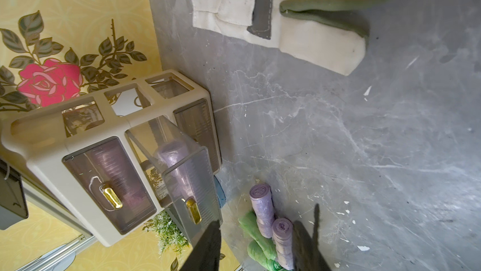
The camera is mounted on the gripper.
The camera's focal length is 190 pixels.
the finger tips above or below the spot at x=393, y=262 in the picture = above
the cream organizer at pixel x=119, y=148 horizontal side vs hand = left
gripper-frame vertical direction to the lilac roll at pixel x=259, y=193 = down
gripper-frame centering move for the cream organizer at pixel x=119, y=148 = left: 21cm and down: 8cm
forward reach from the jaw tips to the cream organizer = 18cm
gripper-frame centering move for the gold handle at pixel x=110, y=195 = left: 23cm and down: 15cm
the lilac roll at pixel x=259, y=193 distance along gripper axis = 18cm
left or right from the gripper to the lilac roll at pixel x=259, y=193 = right
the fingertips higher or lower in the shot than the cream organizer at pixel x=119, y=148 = lower
